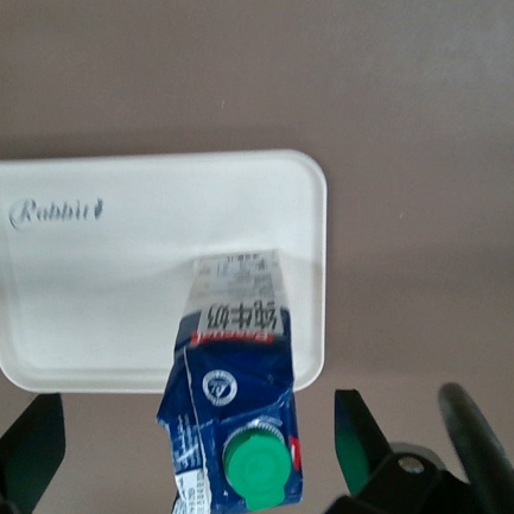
Robot self-check: advance 5 in in gripper direction; still short of the green-capped milk at (234, 385)?
nope
Are my finger tips less than 7 in off from the tray at (108, 302)?
nope
Is the gripper's aim off the green-capped milk at (234, 385) by no more than 1.5 in?
yep
